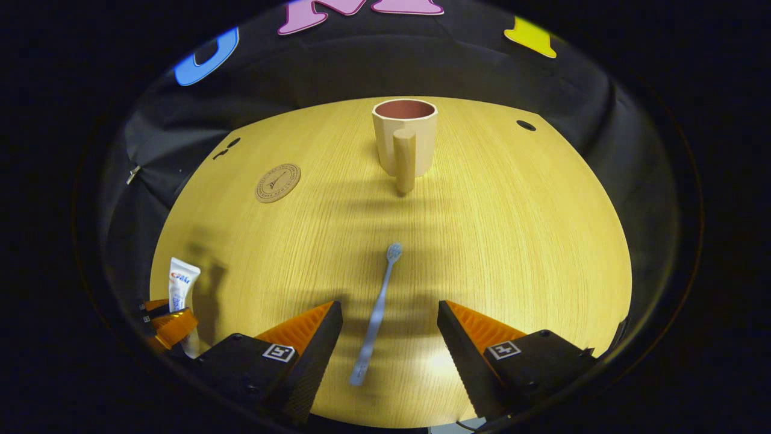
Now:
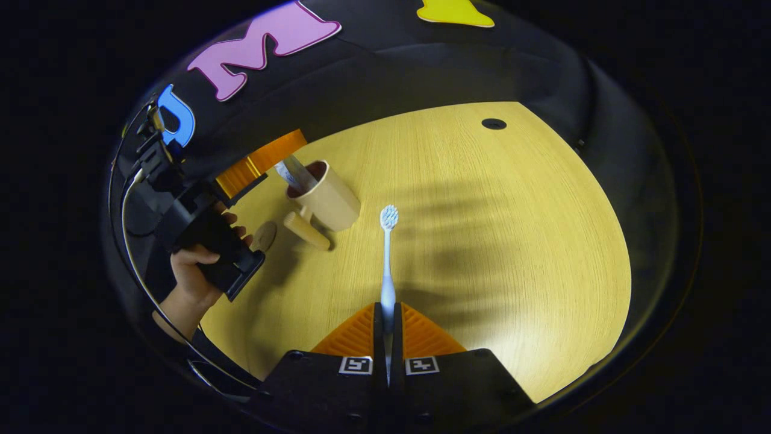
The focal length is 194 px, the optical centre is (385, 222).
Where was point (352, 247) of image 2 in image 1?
[432, 195]
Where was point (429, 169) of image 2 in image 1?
[488, 143]
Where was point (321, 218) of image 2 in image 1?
[407, 154]
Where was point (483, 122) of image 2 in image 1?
[517, 121]
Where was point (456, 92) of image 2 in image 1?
[495, 93]
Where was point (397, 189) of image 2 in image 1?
[465, 152]
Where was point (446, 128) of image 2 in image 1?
[489, 118]
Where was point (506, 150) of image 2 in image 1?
[539, 146]
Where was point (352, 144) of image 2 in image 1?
hidden
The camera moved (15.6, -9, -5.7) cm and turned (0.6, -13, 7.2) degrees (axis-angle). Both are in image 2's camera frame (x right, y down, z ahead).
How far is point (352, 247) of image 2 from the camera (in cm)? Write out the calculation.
Match in image 1: (432, 195)
Lens distortion: small
Without the rotation = (432, 195) rotated by (-0.6, 13, -7.2) degrees = (478, 186)
Parallax in x = 478 - 352 = 126 px
Pixels from centre = 478 - 385 = 93 px
Depth = (focal length · move right - pixels from centre · move ahead) / parallax = (194 · 15.6 - 93 · (-5.7)) / 126 = (3026.4 - (-530.1)) / 126 = 3556.5 / 126 = 28.2 cm
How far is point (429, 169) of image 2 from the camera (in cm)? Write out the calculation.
Match in image 1: (488, 143)
Lens distortion: too large to triangulate
Depth by eye ≈ 30.5 cm
